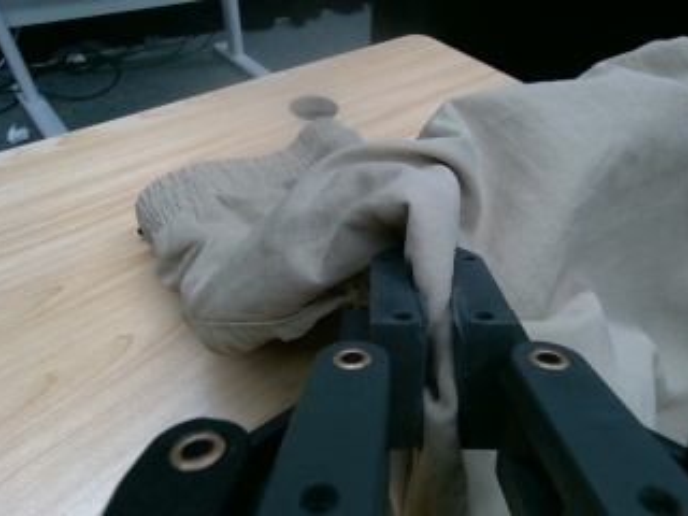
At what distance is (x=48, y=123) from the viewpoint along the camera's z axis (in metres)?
1.529

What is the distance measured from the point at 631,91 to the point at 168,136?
38.3cm

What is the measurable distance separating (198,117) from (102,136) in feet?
0.283

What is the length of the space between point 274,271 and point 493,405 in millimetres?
83

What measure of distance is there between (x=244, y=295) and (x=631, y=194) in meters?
0.144

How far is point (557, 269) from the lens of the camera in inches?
5.52

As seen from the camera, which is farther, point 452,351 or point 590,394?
point 452,351

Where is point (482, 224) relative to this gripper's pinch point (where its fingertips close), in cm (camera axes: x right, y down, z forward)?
(2.3, -1.7, 2.2)

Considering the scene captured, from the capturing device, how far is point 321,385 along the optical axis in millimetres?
67

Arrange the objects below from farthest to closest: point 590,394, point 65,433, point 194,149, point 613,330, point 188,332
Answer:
point 194,149, point 188,332, point 65,433, point 613,330, point 590,394

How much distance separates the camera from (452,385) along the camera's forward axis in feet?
0.270

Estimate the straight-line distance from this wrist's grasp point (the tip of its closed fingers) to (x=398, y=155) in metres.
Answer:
0.035

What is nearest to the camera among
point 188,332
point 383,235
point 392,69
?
point 383,235

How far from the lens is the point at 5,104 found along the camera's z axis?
164.8 cm

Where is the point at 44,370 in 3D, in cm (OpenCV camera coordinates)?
(-16.8, 6.3, 27.2)

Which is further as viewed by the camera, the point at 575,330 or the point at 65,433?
the point at 65,433

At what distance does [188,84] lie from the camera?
1811 millimetres

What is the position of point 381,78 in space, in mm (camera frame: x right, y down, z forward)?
(45, -210, 544)

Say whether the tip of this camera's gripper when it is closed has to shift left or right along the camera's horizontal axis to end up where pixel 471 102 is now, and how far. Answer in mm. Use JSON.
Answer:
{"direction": "right", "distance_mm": 26}

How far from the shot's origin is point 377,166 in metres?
0.116

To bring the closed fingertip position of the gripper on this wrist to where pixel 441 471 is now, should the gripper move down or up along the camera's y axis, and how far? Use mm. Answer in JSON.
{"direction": "down", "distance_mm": 31}

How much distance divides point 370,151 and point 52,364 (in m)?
0.246

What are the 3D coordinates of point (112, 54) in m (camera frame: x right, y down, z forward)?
(-0.929, -0.820, 1.941)

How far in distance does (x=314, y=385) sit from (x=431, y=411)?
0.026 metres

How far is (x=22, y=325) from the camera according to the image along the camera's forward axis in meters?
0.292

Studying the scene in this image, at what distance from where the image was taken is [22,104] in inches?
64.99

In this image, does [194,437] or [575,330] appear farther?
[575,330]
